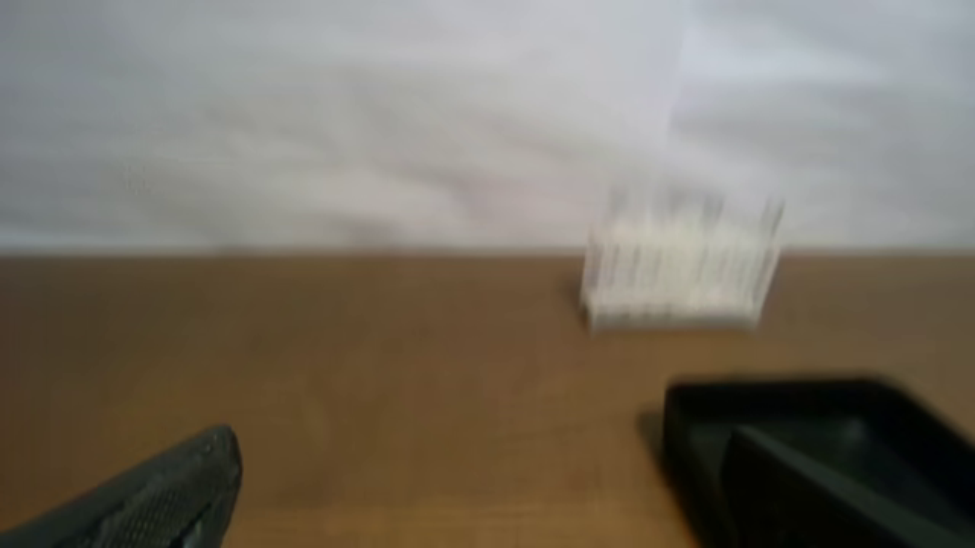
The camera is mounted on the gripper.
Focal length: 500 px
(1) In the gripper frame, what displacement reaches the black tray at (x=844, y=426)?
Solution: right by 10.5 inches / down by 7.7 inches / forward by 9.0 inches
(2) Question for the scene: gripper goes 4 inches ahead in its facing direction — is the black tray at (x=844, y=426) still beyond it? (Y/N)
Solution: Y
